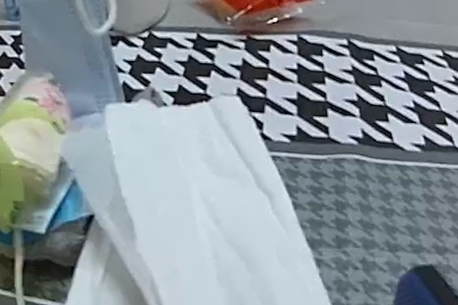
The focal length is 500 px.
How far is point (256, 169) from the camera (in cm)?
20.6
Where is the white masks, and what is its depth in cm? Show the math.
Location: (195, 222)
Endpoints: (72, 287), (292, 201)
Size in pixels = √((292 - 72)² + (287 - 201)²) = 236 px
Real size ≈ 9.1 cm
Distance from the camera = focal length × real size / size in pixels = 500 × 9.1 / 236 = 19.3 cm
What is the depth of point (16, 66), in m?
0.34
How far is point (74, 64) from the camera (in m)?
0.24
